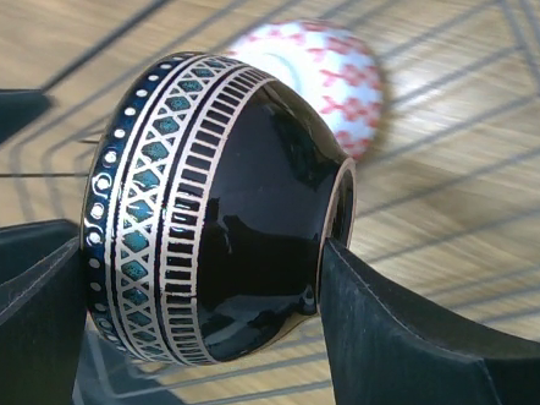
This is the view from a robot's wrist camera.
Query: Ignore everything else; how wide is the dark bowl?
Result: 70 millimetres
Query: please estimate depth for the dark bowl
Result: 125 millimetres
